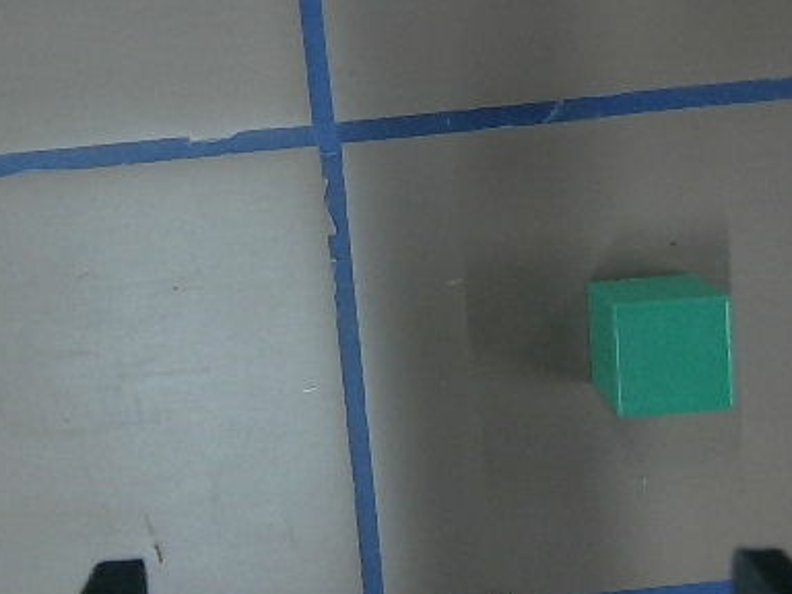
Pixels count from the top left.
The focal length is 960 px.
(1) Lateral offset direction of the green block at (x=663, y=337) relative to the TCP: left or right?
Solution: right
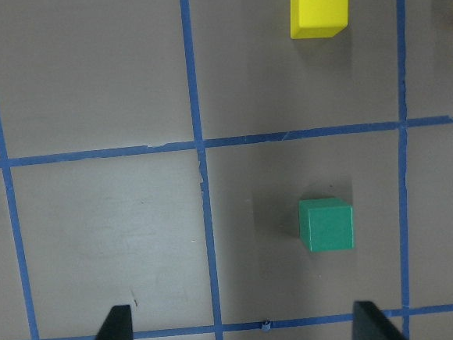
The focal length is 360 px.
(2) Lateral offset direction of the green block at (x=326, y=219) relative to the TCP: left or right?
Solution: right
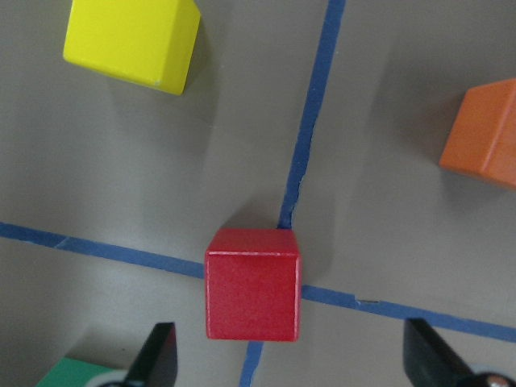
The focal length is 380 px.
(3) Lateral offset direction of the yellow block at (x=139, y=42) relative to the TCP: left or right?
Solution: left
